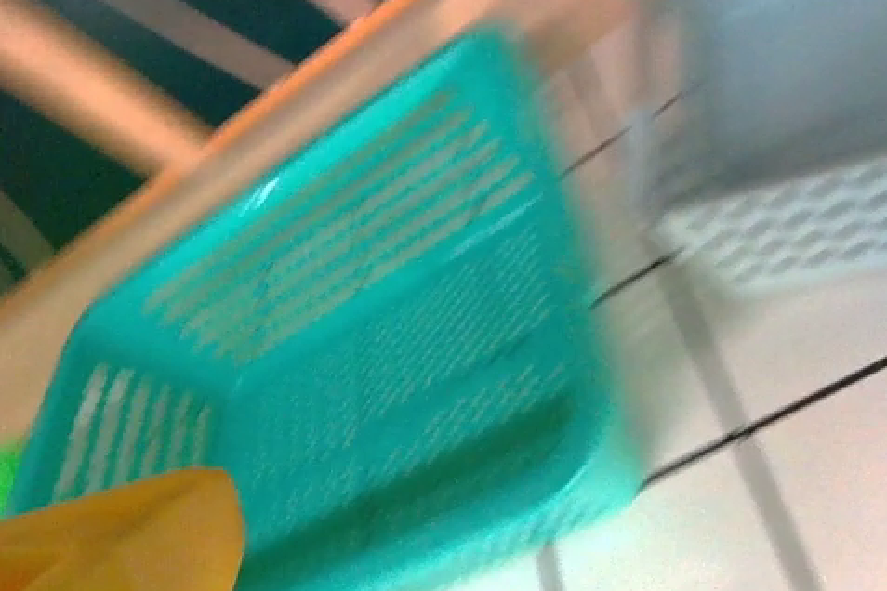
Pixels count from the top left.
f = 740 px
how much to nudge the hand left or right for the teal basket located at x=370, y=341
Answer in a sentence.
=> Lining my fingers up with the teal basket located at x=370, y=341 takes a sideways move of 11.5 cm left.
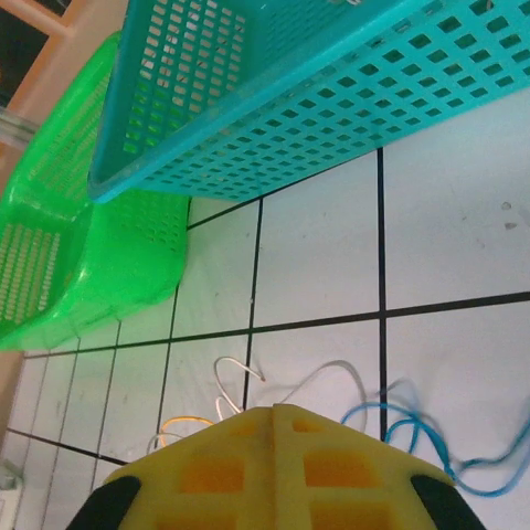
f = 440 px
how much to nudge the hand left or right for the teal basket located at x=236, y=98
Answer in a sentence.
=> Lining my fingers up with the teal basket located at x=236, y=98 takes a sideways move of 1.3 cm left.
